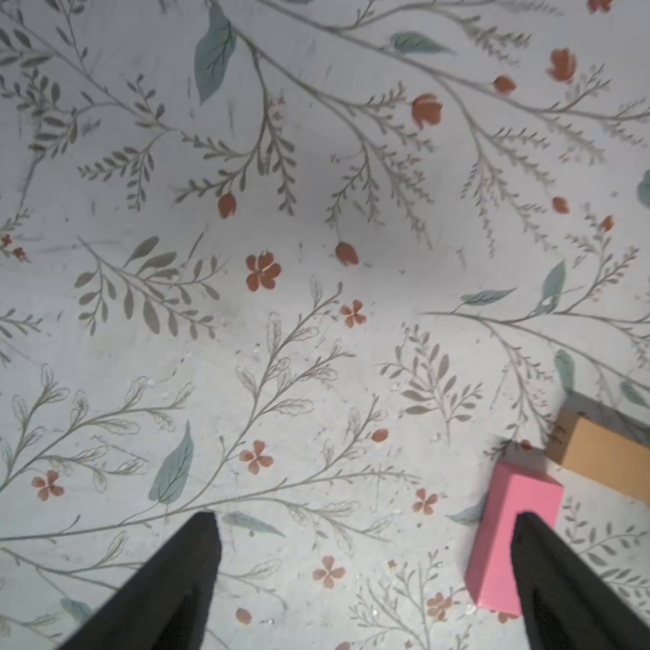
> Which way should a virtual pan shift the view, right or left, so that the pink block at (521,490) drifts toward the edge?
left
> If each half of the frame held a separate inventory, which half's inventory, left or right, would be missing the pink block at (521,490)?
left
